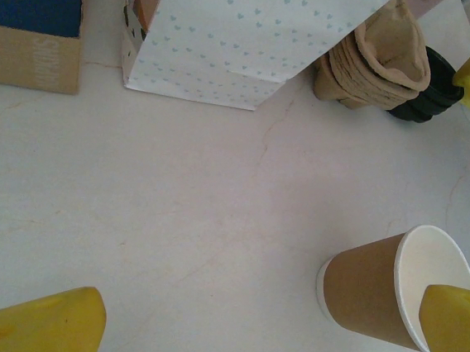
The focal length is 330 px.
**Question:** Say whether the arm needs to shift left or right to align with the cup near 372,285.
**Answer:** right

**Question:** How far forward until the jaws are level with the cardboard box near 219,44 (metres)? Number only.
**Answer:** 0.150

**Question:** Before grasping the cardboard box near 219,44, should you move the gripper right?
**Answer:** no

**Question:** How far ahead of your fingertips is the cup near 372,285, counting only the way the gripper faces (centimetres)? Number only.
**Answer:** 9.7

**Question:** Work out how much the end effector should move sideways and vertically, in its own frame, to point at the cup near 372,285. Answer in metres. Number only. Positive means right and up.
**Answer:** [0.076, -0.085]

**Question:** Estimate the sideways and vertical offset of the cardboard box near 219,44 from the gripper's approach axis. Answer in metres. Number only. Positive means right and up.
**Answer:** [-0.025, 0.062]

